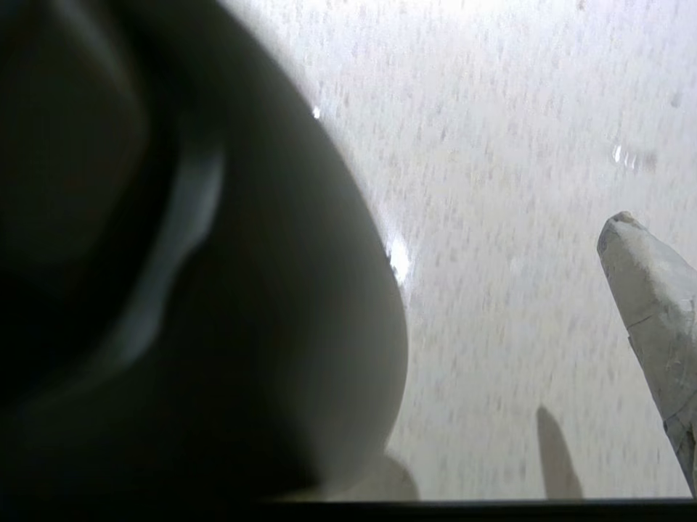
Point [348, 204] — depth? About 24.1 centimeters.
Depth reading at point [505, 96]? About 25.2 centimeters.
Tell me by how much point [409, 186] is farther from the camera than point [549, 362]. About 3.6 centimeters.
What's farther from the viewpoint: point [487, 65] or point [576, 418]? Point [487, 65].
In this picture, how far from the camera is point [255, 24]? About 28.9 centimeters.
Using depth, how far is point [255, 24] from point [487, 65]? About 14.2 centimeters.
